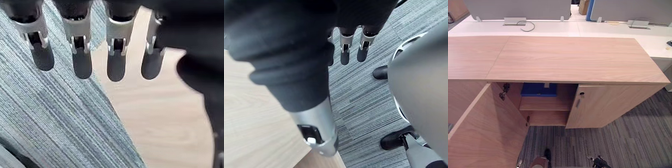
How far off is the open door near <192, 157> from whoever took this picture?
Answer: ~40.2cm.
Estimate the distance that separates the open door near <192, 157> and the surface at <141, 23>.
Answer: ~24.8cm.
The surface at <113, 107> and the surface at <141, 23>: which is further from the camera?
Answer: The surface at <113, 107>.
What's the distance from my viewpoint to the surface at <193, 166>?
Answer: ~41.2cm.
